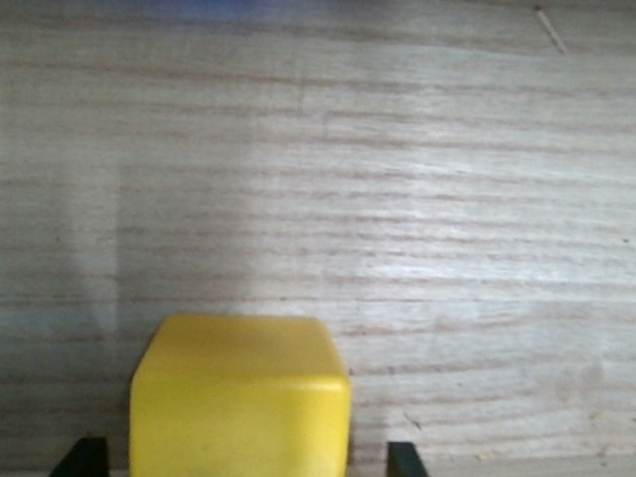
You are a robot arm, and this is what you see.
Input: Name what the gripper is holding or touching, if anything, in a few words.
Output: Nothing, the fingers look open
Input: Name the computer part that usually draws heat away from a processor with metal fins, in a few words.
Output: A heat sink
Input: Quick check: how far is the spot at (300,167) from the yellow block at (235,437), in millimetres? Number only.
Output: 79
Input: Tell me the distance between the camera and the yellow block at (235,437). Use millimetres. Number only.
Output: 126
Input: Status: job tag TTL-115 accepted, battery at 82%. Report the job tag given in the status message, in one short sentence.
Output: The job tag is TTL-115.
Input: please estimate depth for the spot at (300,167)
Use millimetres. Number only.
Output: 167
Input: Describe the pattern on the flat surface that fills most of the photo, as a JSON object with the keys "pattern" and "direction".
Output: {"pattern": "streaky grain lines", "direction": "side to side"}
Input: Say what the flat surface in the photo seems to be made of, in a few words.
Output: Pale wood
